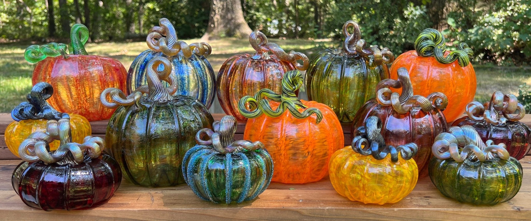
Give the depth of the glass pumpkin at (154, 128) relative to the camera. (in meters)
Approximately 0.985 m.
How long would a straight line from the curled glass stem at (66, 146) to pixel (149, 157) be? (in meters)
Approximately 0.132 m.
If I'm looking through this camera, how far away is the glass tendril at (282, 98)? (in meters)
Approximately 1.002 m.
How far off is the ribbed pumpkin body at (67, 182) from whoever took this picture? (in meters)
Approximately 0.908 m.
Say the depth of the curled glass stem at (66, 146). (in meters)
Approximately 0.908 m.
How far away from the viewer does the large orange pumpkin at (292, 131) sit? (in meters)
Approximately 1.005 m.
How far into the scene is the yellow glass pumpkin at (373, 167), counting from the camera? (in meters)
Approximately 0.932 m.
